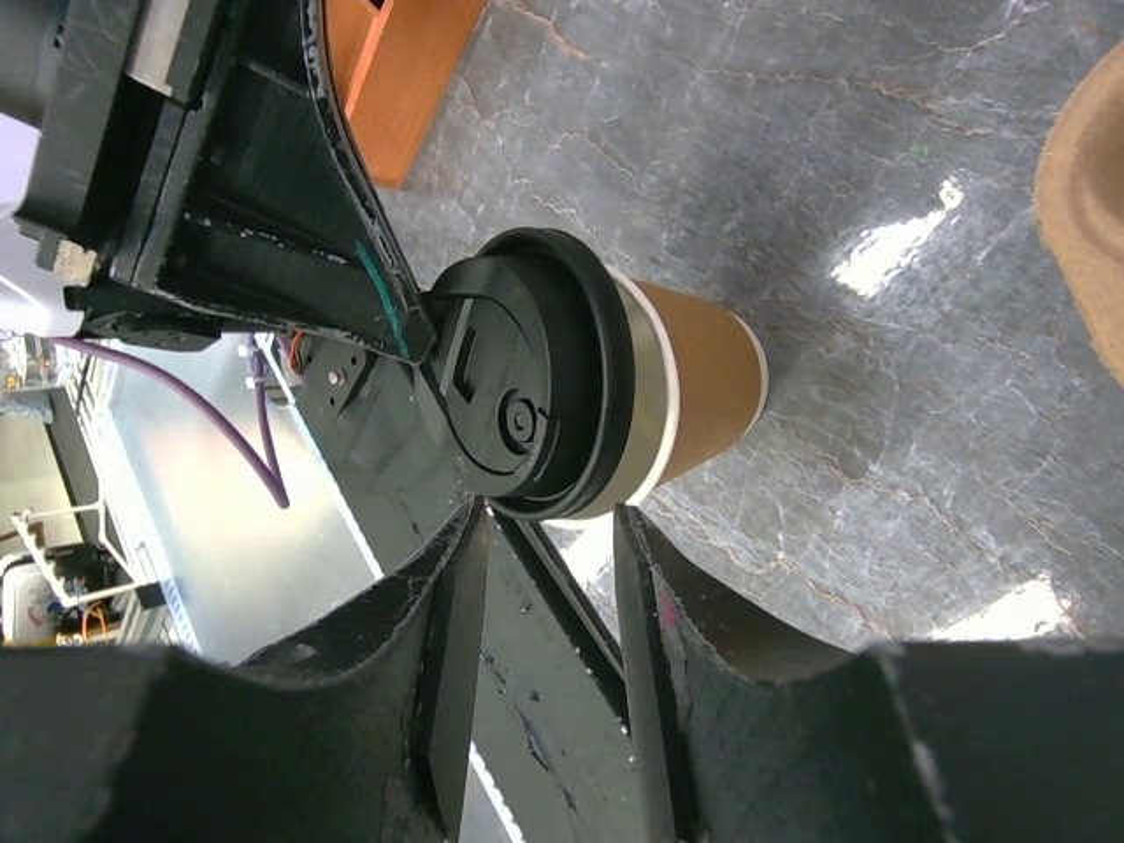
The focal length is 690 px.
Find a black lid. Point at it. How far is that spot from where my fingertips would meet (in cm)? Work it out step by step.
Where the fingertips would meet: pixel (549, 519), depth ≈ 14.9 cm
Black lid: pixel (533, 360), depth ≈ 18.3 cm
Ahead = object depth - fingertip depth = 18.3 - 14.9 = 3.4 cm
Right of the fingertips ≈ -0.5 cm
Down from the fingertips ≈ -3.7 cm
Total distance = sqrt(ahead^2 + right^2 + down^2) = sqrt(3.4^2 + (-0.5)^2 + (-3.7)^2) = 5.0 cm
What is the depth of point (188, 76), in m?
0.141
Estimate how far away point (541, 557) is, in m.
0.372
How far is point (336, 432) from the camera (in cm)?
48.3
